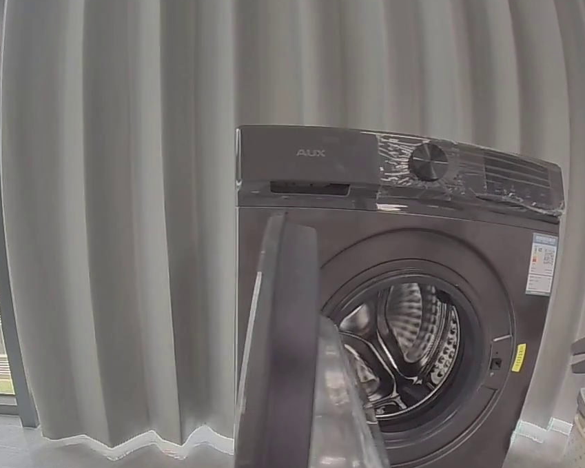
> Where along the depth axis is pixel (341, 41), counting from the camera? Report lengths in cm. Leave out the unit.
105.7
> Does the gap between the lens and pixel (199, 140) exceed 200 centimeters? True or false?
False.
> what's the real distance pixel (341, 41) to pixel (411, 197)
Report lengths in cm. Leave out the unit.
69.8
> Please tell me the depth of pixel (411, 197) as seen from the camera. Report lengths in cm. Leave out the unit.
57.5
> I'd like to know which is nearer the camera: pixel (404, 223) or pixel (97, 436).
pixel (404, 223)
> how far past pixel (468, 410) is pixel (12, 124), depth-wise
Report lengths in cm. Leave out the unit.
19.2
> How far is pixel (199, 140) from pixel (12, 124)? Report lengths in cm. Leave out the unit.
52.2
